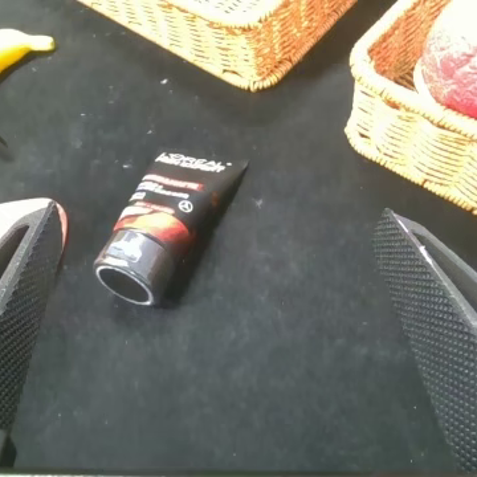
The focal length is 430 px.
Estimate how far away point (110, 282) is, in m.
0.283
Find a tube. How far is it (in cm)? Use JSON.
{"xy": [186, 184], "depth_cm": 30.1}
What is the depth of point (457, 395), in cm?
8.1
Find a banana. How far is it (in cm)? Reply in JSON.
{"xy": [4, 45], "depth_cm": 43.9}
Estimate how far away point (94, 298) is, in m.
0.311
